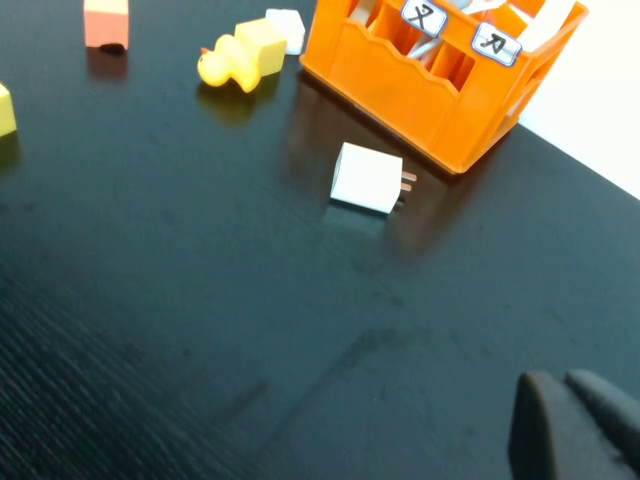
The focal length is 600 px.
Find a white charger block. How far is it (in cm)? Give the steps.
Location: (367, 175)
Edge pixels: (335, 169), (401, 187)
Size in pixels = sqrt((401 - 335)^2 + (187 - 169)^2) = 68 px
Physical size: about 5.5 cm
Depth = focal length * physical size / size in pixels = 600 * 5.5 / 68 = 48.5 cm
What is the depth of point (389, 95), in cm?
56.6
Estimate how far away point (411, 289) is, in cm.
46.9
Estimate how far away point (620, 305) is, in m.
0.52
